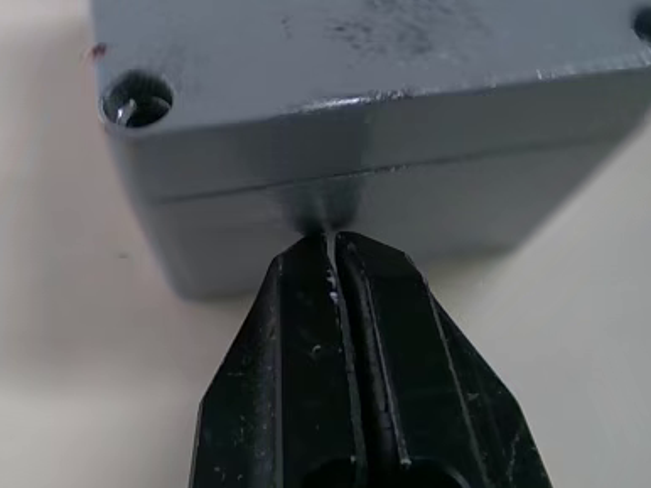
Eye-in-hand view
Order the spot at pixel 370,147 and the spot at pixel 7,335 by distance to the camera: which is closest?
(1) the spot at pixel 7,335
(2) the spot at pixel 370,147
2
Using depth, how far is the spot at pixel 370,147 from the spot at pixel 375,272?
16 millimeters
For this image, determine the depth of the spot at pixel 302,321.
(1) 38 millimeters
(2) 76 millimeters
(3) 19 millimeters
2
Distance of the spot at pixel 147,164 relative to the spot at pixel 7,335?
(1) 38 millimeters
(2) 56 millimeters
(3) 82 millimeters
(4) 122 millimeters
2
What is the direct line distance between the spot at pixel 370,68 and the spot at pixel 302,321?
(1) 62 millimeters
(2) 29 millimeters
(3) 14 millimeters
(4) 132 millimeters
2
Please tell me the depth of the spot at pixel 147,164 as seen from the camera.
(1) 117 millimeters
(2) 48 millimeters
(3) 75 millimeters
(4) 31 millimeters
3
